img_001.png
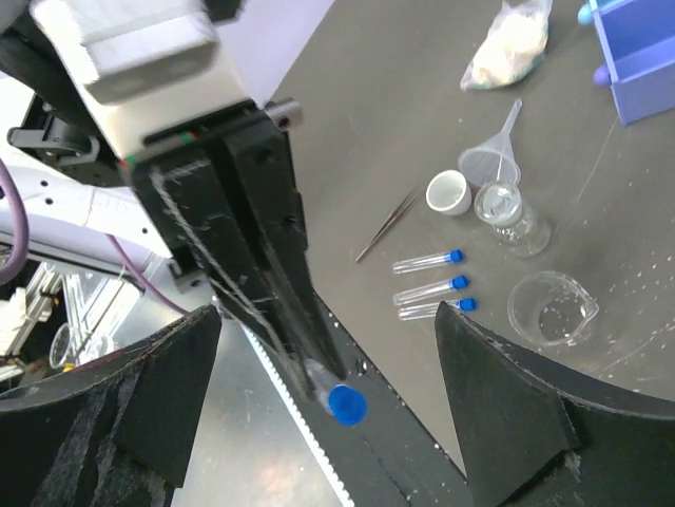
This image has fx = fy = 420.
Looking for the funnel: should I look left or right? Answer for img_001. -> Right.
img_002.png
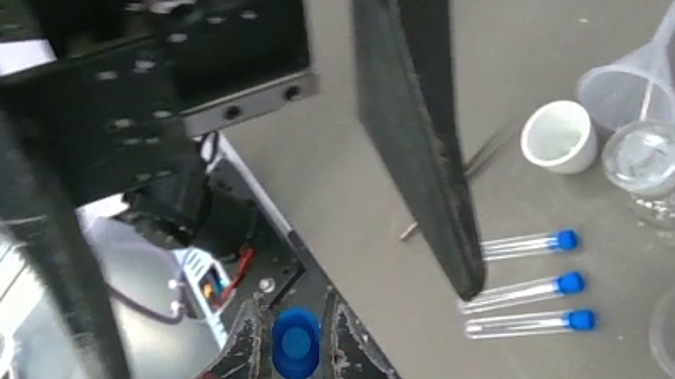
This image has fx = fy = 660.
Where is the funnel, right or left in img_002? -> Right.
